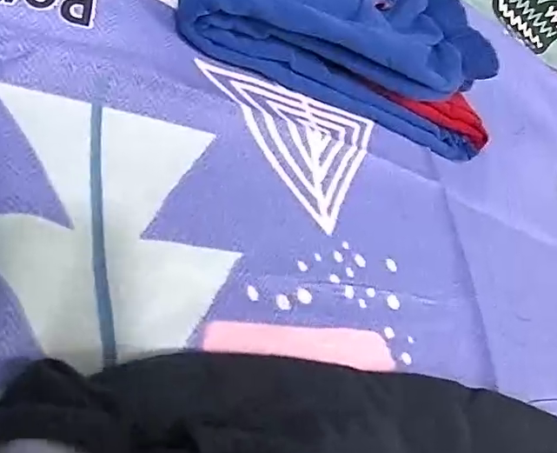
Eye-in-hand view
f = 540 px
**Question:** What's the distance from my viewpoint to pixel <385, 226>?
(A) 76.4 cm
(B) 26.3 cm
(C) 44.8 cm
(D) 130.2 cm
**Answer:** B

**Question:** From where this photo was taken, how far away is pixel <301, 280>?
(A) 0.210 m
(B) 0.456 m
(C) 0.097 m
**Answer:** A

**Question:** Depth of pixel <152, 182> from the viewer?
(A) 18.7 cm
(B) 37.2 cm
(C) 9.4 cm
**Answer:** A

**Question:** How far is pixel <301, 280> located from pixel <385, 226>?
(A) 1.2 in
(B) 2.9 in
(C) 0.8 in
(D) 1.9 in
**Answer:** B

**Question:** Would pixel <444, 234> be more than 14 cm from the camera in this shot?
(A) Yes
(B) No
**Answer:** A

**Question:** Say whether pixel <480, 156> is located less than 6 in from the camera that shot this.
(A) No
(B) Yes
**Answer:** A

